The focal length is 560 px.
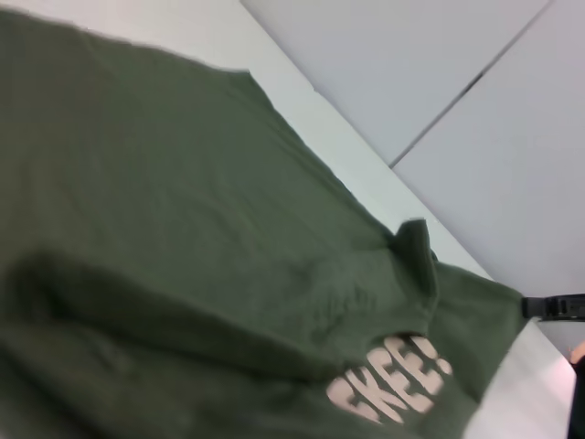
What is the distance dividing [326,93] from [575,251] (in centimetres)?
47.6

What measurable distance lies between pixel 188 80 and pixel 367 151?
1.369 ft

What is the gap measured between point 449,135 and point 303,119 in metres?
0.258

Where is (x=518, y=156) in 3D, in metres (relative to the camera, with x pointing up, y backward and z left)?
(0.099, -0.842, -0.348)

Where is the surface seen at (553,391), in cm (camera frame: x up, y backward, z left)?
(-19.8, -65.9, -31.3)

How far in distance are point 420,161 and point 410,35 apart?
205mm

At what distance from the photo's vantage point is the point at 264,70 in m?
0.830

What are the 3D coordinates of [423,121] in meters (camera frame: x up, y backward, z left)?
(0.167, -0.912, -0.224)

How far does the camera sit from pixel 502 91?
0.846 metres

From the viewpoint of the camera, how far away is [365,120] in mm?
964

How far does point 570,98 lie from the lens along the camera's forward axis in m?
0.799

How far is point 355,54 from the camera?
0.964 m

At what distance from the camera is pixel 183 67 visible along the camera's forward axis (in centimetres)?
59.2

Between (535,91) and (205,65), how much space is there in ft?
1.608

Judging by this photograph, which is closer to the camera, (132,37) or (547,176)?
(132,37)

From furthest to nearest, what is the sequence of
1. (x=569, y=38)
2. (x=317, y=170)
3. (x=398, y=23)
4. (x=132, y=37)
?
(x=398, y=23), (x=569, y=38), (x=317, y=170), (x=132, y=37)

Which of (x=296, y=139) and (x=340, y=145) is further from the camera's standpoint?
(x=340, y=145)

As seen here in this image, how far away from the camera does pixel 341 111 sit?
98.4 cm

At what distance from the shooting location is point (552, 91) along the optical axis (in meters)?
0.810

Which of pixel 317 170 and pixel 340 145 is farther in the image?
pixel 340 145

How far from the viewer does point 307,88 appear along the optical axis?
0.953 meters

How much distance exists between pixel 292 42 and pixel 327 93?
0.396 ft

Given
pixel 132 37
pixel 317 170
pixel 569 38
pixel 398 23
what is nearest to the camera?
pixel 132 37
